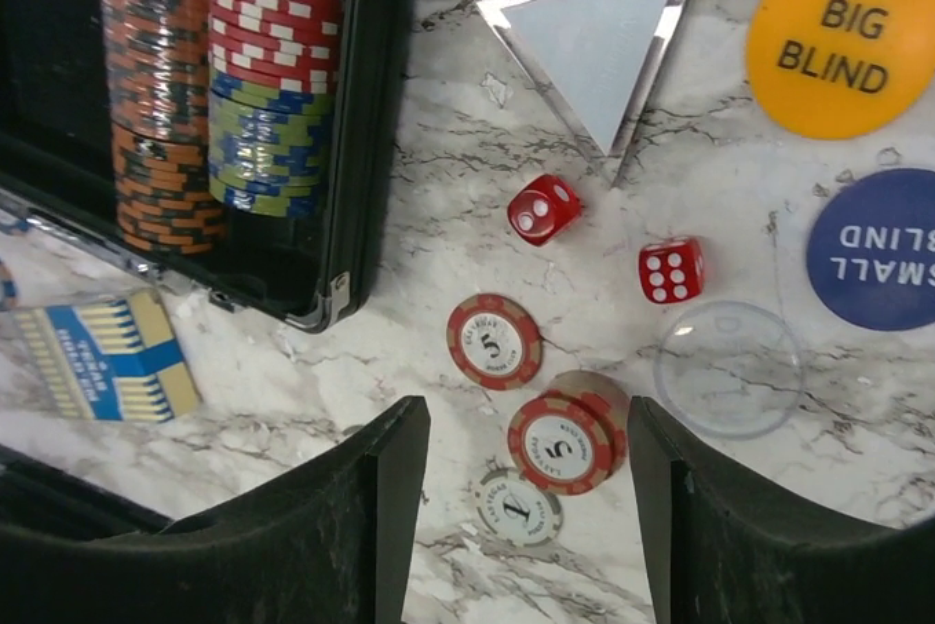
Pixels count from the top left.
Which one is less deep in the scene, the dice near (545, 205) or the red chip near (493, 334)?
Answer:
dice
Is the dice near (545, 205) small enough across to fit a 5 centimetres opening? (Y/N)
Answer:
Y
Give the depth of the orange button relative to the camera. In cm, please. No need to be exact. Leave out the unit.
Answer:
16
